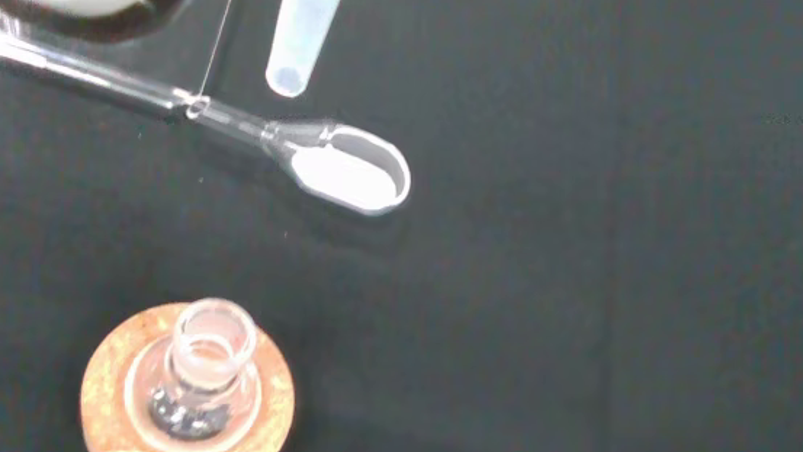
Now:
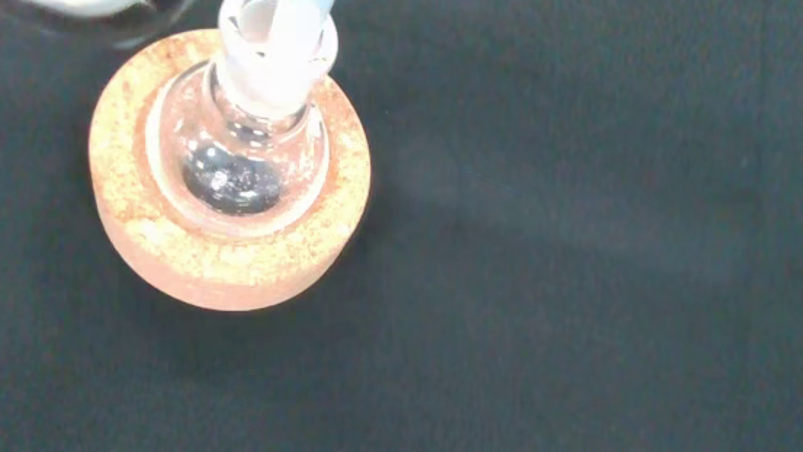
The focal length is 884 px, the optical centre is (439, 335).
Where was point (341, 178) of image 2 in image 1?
[271, 410]
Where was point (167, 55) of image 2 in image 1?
[143, 325]
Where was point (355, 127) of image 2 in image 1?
[283, 371]
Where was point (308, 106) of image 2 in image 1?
[242, 370]
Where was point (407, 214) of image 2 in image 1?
[325, 428]
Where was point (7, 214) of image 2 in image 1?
[17, 443]
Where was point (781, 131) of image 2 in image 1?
[623, 351]
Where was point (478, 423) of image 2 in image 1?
out of view
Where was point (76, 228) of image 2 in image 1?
[68, 451]
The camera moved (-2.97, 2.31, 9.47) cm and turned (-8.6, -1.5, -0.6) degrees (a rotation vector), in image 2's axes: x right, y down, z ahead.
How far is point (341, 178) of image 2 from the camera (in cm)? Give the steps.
Same point in image 1: (271, 410)
Lens distortion: small
Corrected for the turn = (271, 410) rotated by (8.6, 1.5, 0.6) degrees = (295, 275)
Parallax in y = 275 − 178 = 97 px
Pixels from centre = 275 − 335 = -60 px
Depth = (focal length × move down − pixels from centre × move ahead) ÷ parallax = (884 × 2.31 − (-60) × 9.47) ÷ 97 = (2042.04 − (-568.2)) ÷ 97 = 2610.24 ÷ 97 = 26.9 cm
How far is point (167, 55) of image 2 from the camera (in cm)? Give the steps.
Same point in image 1: (143, 325)
Lens distortion: small
Corrected for the turn = (143, 325) rotated by (8.6, 1.5, 0.6) degrees = (166, 189)
Parallax in y = 189 − 55 = 134 px
Pixels from centre = 189 − 335 = -146 px
Depth = (focal length × move down − pixels from centre × move ahead) ÷ parallax = (884 × 2.31 − (-146) × 9.47) ÷ 134 = (2042.04 − (-1382.62)) ÷ 134 = 3424.66 ÷ 134 = 25.6 cm
